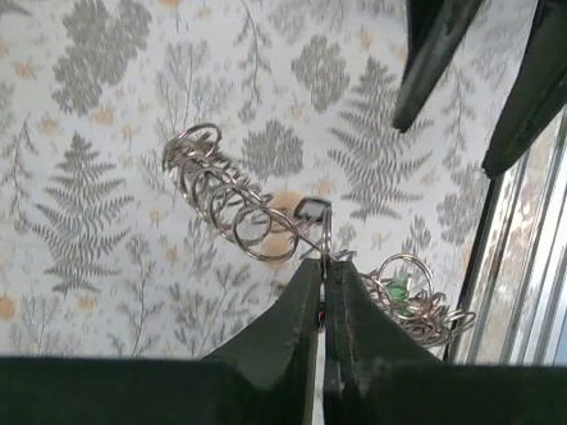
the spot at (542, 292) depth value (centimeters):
44.6
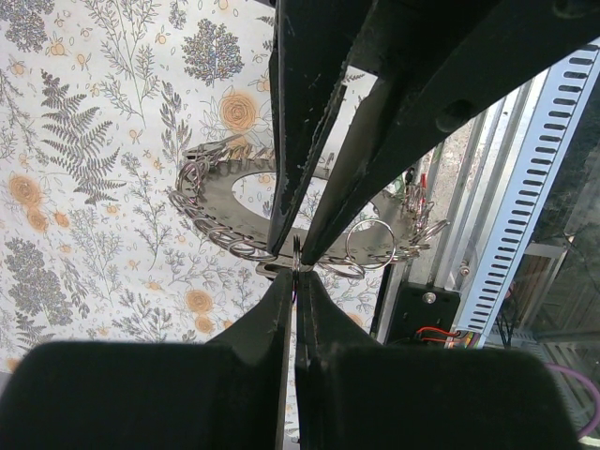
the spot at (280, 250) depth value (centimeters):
15.6
